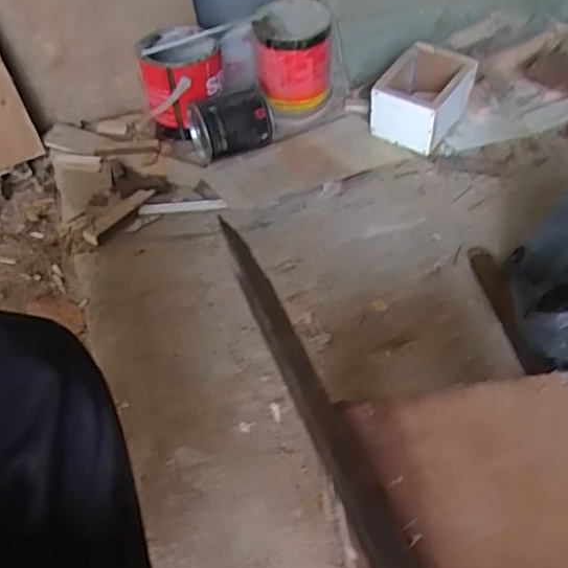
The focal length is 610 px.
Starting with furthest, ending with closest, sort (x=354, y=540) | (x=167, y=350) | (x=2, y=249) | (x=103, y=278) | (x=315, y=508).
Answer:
1. (x=2, y=249)
2. (x=103, y=278)
3. (x=167, y=350)
4. (x=315, y=508)
5. (x=354, y=540)

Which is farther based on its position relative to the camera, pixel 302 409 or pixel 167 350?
pixel 167 350

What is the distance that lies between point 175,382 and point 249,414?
11.4 centimetres

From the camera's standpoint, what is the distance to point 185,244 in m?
0.98

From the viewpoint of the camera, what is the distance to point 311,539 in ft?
2.12

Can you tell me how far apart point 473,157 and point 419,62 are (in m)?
0.20

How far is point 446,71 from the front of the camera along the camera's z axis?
1.12 meters

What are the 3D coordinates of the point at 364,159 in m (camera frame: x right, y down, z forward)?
(0.142, -0.220, 1.066)

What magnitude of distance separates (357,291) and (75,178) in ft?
1.88

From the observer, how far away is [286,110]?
3.858 ft

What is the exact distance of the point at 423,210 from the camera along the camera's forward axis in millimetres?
1002

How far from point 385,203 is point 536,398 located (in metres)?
0.55

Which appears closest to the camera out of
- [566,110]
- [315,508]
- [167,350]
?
[315,508]

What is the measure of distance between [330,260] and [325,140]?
0.29 metres

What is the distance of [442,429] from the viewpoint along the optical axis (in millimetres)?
501

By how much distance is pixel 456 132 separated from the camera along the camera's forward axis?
1.14 metres

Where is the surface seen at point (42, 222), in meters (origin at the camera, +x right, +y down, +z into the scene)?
(-0.425, -0.109, 1.067)

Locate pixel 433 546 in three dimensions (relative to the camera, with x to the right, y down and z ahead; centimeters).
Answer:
(10.8, 18.9, 43.6)

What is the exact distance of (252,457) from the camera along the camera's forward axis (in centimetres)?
71.0

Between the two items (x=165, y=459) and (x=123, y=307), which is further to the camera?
(x=123, y=307)

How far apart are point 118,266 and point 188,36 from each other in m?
0.50

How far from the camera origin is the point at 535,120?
115.4 centimetres

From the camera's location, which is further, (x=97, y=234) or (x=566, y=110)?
(x=566, y=110)
